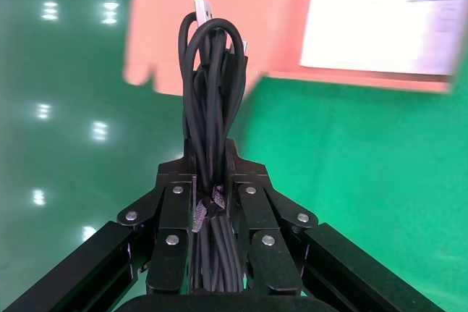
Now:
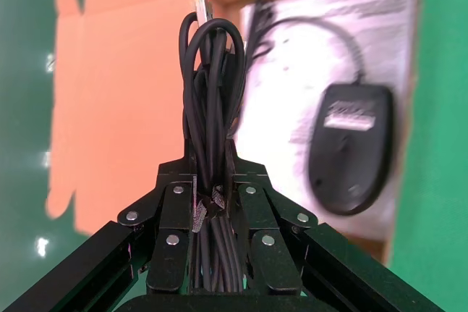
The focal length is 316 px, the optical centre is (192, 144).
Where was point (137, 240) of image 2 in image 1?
on the gripper
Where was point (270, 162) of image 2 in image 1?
[346, 17]
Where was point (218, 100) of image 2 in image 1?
on the gripper
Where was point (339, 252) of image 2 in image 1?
on the gripper
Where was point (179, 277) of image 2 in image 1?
on the gripper
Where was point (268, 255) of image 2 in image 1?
on the gripper
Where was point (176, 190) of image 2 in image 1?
on the gripper
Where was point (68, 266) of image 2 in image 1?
on the gripper
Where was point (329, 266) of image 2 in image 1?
on the gripper
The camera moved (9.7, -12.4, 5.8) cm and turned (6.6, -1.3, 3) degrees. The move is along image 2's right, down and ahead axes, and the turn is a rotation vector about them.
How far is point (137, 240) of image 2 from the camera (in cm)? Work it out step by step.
Same point in image 1: it moves with the camera, so can't triangulate
Estimated depth ≈ 10.4 cm
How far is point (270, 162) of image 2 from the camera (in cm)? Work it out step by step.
Same point in image 1: (346, 17)
Lens distortion: small
Without the rotation = (346, 17) rotated by (-6.6, 1.3, -3) degrees = (343, 49)
Shift in y = 49 - 162 = -113 px
Pixels from centre = 49 - 144 = -95 px
Depth = (focal length × move down - pixels from centre × move ahead) / shift = (316 × (-12.4) - (-95) × 5.8) / (-113) = (-3918.4 - (-551)) / (-113) = -3367.4 / (-113) = 29.8 cm
